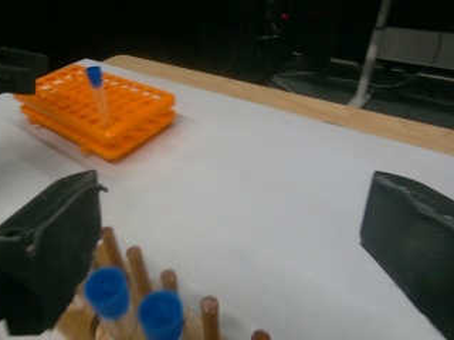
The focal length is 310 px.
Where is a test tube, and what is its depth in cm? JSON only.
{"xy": [161, 306], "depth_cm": 11.6}
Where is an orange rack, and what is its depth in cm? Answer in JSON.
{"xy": [58, 109], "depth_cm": 41.5}
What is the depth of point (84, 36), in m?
1.327
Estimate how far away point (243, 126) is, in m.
0.432
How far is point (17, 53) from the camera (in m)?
0.354
